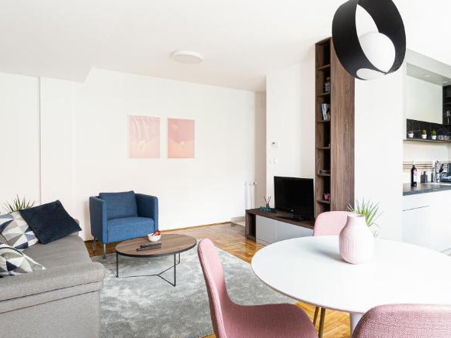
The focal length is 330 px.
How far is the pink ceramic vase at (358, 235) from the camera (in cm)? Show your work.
Endpoints: (356, 213), (356, 264)
Real span ~ 23.5 cm
Apparent span = 264 - 213 = 51 px
Depth = focal length * real span / apparent span = 330 * 23.5 / 51 = 152.1 cm
